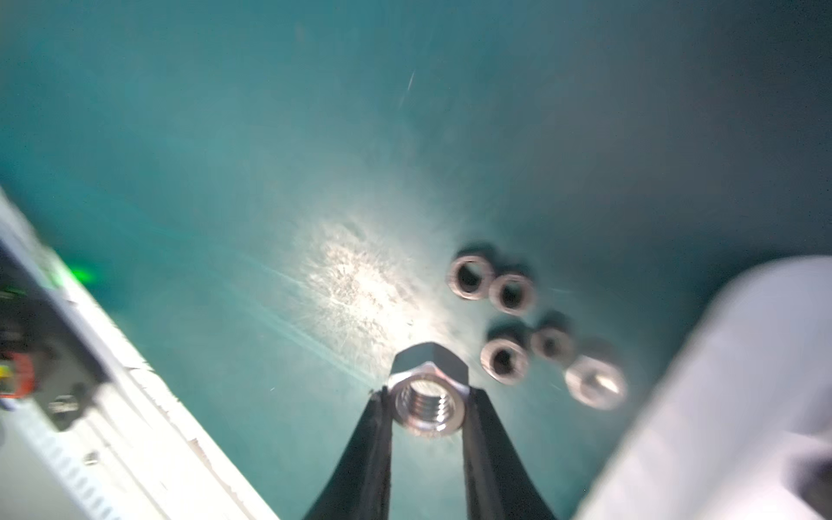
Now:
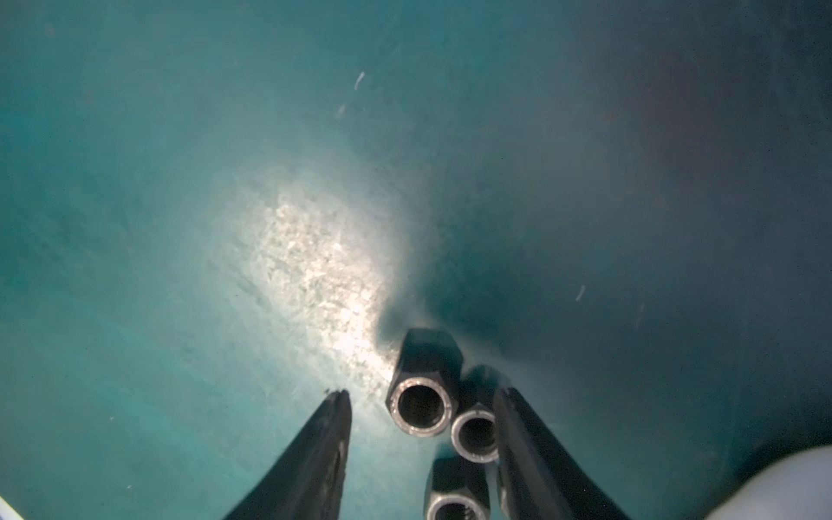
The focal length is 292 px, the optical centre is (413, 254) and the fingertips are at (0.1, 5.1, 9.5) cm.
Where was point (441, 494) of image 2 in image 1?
[494, 342]
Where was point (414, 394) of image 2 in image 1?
[464, 271]
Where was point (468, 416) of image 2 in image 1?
[503, 282]
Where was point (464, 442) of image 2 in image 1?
[503, 302]
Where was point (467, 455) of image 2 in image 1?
[507, 310]
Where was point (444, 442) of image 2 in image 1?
[490, 304]
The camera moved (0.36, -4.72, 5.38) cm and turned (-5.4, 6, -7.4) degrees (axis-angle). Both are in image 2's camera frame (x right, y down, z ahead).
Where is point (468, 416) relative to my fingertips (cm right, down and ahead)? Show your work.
Same point in image 1: (503, 282)
Lens distortion: small
Without the rotation = (503, 282) rotated by (5.4, -6, 7.4) degrees = (468, 263)
Disparity in y = 263 − 416 = -153 px
Pixels from centre = 263 − 254 = 9 px
Depth = (focal length × move down − pixels from centre × move ahead) ÷ disparity = (292 × (-4.72) − 9 × 5.38) ÷ (-153) = (-1378.24 − 48.42) ÷ (-153) = -1426.66 ÷ (-153) = 9.3 cm
Right of the camera ≈ 1.7 cm
Down from the camera ≈ 4.8 cm
Offset = (right, down, depth) − fingertips = (1.7, 4.8, 9.3) − (0.1, 5.1, 9.5) = (1.6, -0.3, -0.2) cm
Between the fingers? yes
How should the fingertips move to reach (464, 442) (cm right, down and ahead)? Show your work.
Same point in image 1: (503, 302)
Lens distortion: small
Without the rotation = (503, 302) rotated by (5.4, -6, 7.4) degrees = (465, 282)
Disparity in y = 282 − 442 = -160 px
Pixels from centre = 282 − 254 = 28 px
Depth = (focal length × move down − pixels from centre × move ahead) ÷ disparity = (292 × (-4.72) − 28 × 5.38) ÷ (-160) = (-1378.24 − 150.64) ÷ (-160) = -1528.88 ÷ (-160) = 9.6 cm
Right of the camera ≈ 1.7 cm
Down from the camera ≈ 5.8 cm
Offset = (right, down, depth) − fingertips = (1.7, 5.8, 9.6) − (0.1, 5.1, 9.5) = (1.6, 0.7, 0.1) cm
Between the fingers? yes
